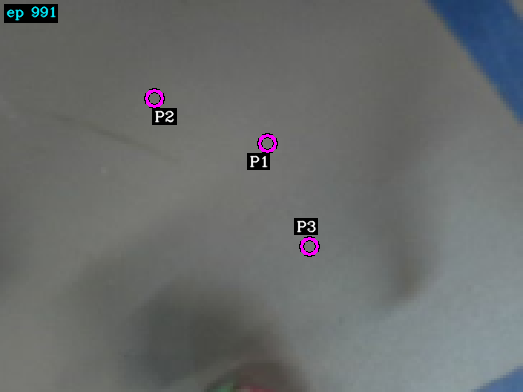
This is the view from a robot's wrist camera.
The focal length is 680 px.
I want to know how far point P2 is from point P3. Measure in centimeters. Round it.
~4 cm

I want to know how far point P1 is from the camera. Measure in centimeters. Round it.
~13 cm

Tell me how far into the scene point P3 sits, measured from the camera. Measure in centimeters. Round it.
~14 cm

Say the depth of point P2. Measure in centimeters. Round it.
~13 cm

